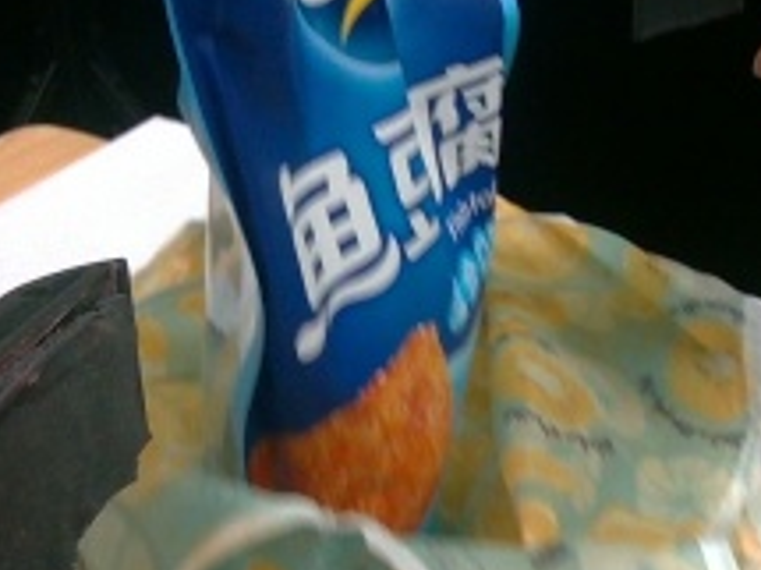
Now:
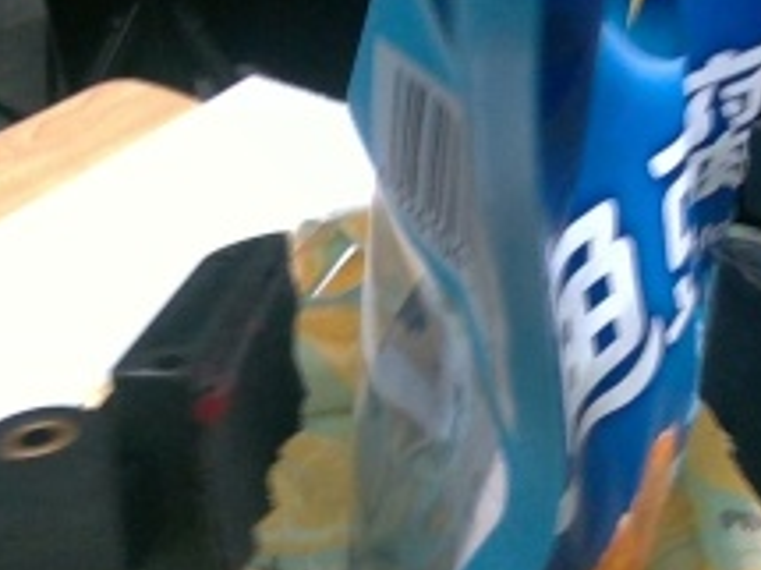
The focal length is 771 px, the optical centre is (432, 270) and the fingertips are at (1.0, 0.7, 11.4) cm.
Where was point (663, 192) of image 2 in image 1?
[389, 151]
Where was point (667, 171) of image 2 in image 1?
[391, 137]
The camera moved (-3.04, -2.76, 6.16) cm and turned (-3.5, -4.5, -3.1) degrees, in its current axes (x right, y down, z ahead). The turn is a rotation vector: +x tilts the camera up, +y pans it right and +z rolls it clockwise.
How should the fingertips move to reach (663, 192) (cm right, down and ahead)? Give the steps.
Same point in image 1: (389, 151)
Lens distortion: small
Without the rotation = (389, 151) rotated by (3.5, 4.5, 3.1) degrees = (457, 102)
Shift in x = 457 − 663 = -206 px
Pixels from centre = 457 − 432 = 25 px
Depth = (focal length × move right − pixels from centre × move ahead) / shift = (771 × (-3.04) − 25 × 6.16) / (-206) = (-2343.84 − 154) / (-206) = -2497.84 / (-206) = 12.1 cm
Right of the camera = (x − centre x) × depth / focal length = (663 − 432) × 12.1 / 771 = 3.6 cm
Down from the camera = (y − centre y) × depth / focal length = (192 − 270) × 12.1 / 771 = -1.2 cm
From the fingertips = (right, down, depth) − fingertips = (3.6, -1.2, 12.1) − (1.0, 0.7, 11.4) = (2.6, -1.9, 0.7) cm
Would closing now pinch that exact spot? maybe
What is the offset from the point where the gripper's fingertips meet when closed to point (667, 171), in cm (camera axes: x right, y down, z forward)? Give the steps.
Same point in image 1: (391, 137)
Lens distortion: small
Without the rotation = (391, 137) rotated by (3.5, 4.5, 3.1) degrees = (460, 88)
Shift in x = 460 − 667 = -207 px
Pixels from centre = 460 − 432 = 28 px
Depth = (focal length × move right − pixels from centre × move ahead) / shift = (771 × (-3.04) − 28 × 6.16) / (-207) = (-2343.84 − 172.48) / (-207) = -2516.32 / (-207) = 12.2 cm
Right of the camera = (x − centre x) × depth / focal length = (667 − 432) × 12.2 / 771 = 3.7 cm
Down from the camera = (y − centre y) × depth / focal length = (171 − 270) × 12.2 / 771 = -1.6 cm
From the fingertips = (right, down, depth) − fingertips = (3.7, -1.6, 12.2) − (1.0, 0.7, 11.4) = (2.7, -2.3, 0.8) cm
Would closing now pinch that exact spot? no
